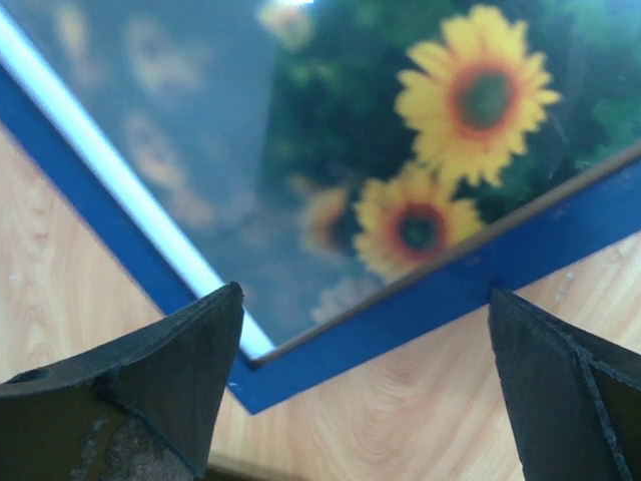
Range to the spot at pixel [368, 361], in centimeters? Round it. 19 centimeters
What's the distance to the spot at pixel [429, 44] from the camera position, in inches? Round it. 5 inches
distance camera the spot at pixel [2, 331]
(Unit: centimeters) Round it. 31 centimeters
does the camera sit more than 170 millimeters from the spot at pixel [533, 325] Nope
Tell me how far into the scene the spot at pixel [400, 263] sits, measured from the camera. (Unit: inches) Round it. 7 inches
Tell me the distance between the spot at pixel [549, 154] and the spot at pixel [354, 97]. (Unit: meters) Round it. 0.07 meters
